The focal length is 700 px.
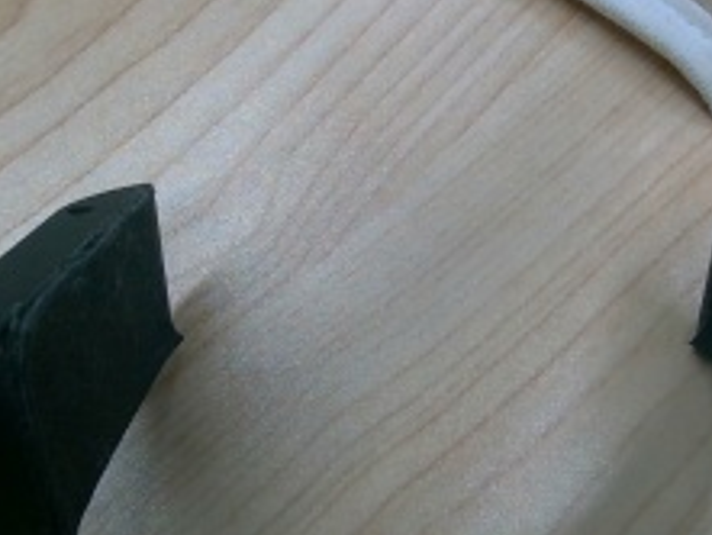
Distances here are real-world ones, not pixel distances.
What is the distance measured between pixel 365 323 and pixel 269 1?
2.62 inches

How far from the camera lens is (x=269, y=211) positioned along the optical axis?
118 mm

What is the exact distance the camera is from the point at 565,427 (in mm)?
103

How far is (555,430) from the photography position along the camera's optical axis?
0.103 m

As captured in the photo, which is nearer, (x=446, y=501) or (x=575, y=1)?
(x=446, y=501)

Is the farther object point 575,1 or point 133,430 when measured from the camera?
point 575,1

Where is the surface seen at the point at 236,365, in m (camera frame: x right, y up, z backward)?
(-0.018, -0.015, -0.109)

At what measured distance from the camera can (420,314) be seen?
111 mm

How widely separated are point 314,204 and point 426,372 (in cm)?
3.4

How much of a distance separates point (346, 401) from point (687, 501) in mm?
52

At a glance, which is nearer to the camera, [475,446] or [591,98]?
[475,446]

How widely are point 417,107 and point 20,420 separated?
3.26 inches

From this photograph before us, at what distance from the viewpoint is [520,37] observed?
0.424ft

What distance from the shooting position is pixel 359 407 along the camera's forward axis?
10.6 centimetres

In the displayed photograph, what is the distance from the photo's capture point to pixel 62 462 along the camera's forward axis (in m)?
0.073

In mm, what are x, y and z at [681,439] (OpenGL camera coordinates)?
(49, -26, -102)

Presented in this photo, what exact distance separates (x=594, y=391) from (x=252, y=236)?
5.9 cm

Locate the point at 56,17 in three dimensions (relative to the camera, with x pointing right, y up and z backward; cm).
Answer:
(-5.6, 4.7, -13.3)

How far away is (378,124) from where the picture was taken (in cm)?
12.3

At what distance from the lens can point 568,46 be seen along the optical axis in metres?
0.128
